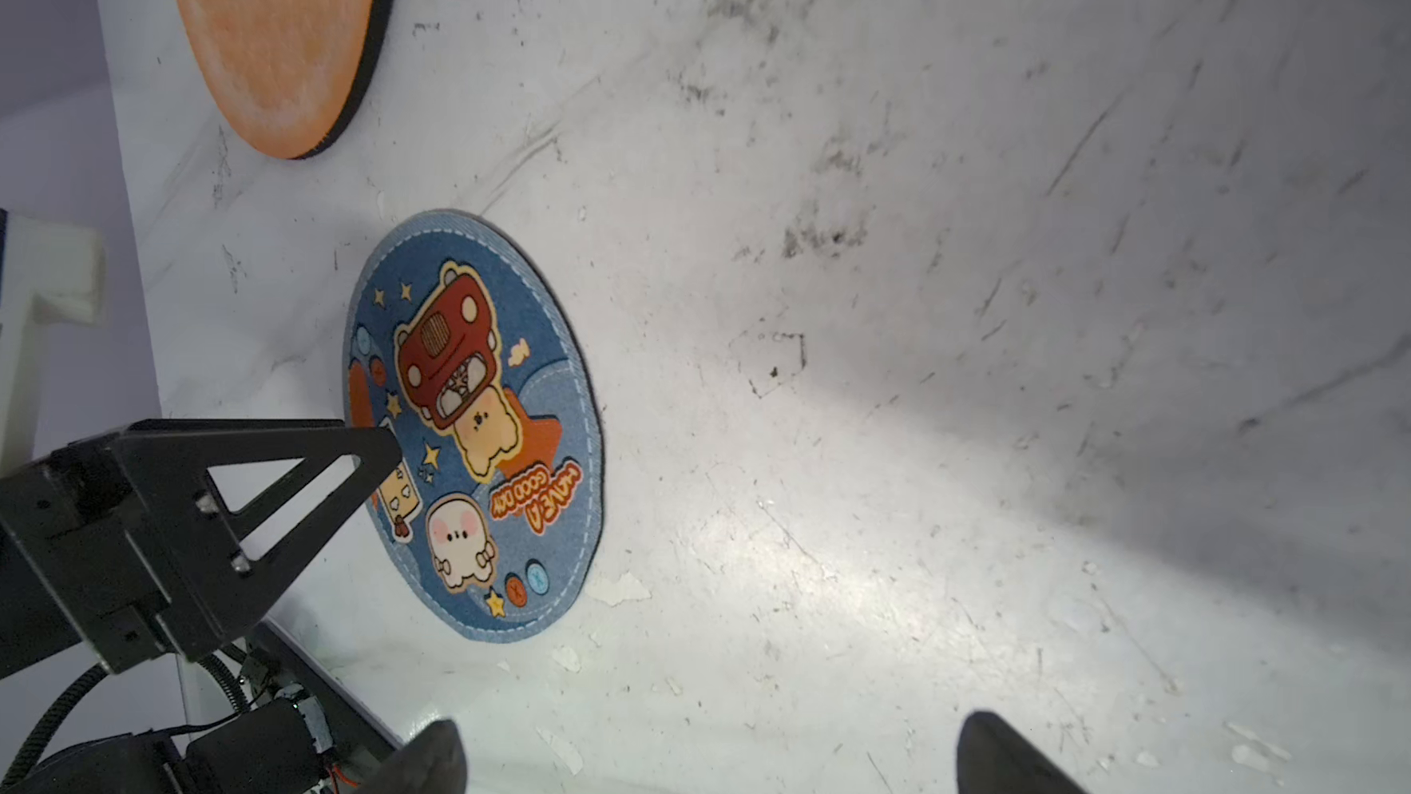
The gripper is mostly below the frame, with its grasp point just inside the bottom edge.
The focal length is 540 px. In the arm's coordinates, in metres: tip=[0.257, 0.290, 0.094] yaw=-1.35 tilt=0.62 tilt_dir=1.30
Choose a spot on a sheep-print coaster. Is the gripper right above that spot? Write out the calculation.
Sheep-print coaster: at (468, 375)
Going straight down, the gripper lands at: (850, 583)
Offset right in the picture: about -0.170 m
Offset up in the picture: about 0.050 m
Picture right, in the arm's axes = (cos(yaw), sin(yaw)) = (cos(-1.35), sin(-1.35)) = (0.219, -0.976)
Picture up, in the arm's axes = (-sin(yaw), cos(yaw)) = (0.976, 0.219)
Move = offset right * picture right + offset up * picture up = -0.170 * (0.219, -0.976) + 0.050 * (0.976, 0.219) = (0.012, 0.177) m
Goal = tip + move = (0.257, 0.290) + (0.012, 0.177) = (0.269, 0.467) m
Distance to move = sqrt(0.012^2 + 0.177^2) = 0.177 m
Lined up (within 0.02 m)? 0.177 >= 0.02, so no
